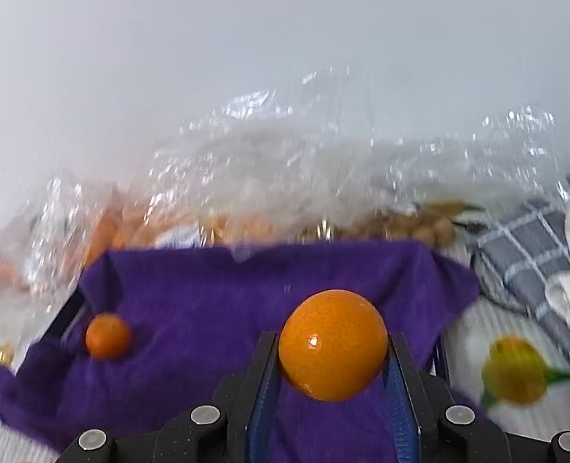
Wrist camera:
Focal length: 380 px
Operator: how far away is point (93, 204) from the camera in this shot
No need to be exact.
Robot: 40 cm
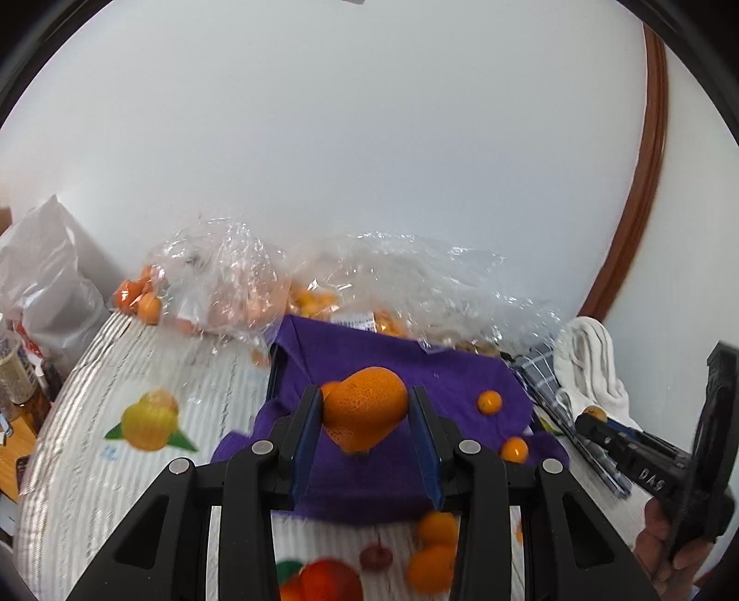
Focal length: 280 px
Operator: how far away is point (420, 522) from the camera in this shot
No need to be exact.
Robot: 18 cm
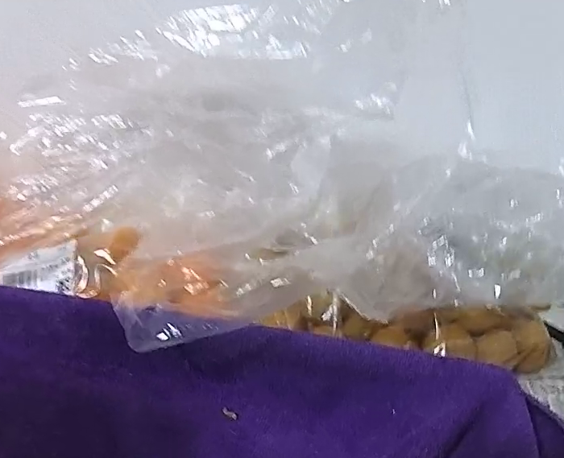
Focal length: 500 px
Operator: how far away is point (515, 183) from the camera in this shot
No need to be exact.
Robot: 19 cm
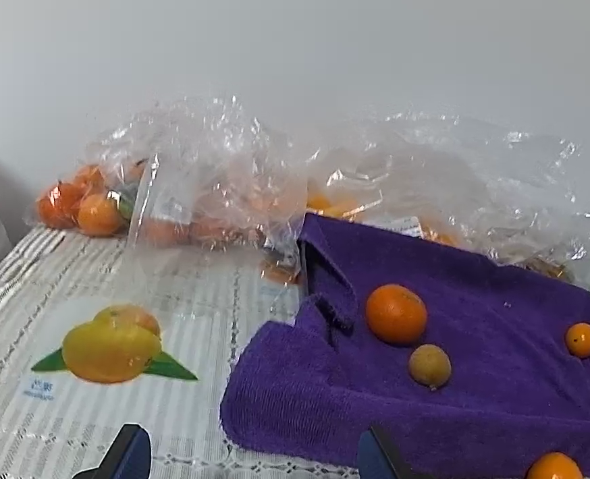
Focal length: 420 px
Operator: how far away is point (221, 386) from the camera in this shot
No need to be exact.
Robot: 20 cm
